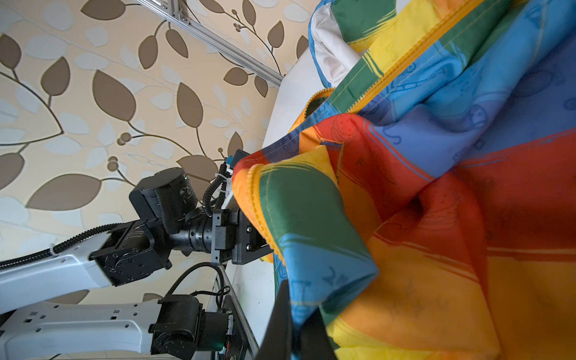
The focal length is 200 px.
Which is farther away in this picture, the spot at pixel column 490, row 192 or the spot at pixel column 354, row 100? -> The spot at pixel column 354, row 100 is more distant.
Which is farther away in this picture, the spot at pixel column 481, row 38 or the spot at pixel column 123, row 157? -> The spot at pixel column 123, row 157 is more distant.
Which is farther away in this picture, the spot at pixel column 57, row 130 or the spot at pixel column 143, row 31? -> The spot at pixel column 143, row 31 is more distant.
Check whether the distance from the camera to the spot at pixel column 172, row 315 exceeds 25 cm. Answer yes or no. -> Yes
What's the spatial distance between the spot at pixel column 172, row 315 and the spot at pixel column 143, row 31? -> Roughly 80.5 cm.
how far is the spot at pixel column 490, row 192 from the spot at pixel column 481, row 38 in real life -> Somewhere around 9.0 cm.
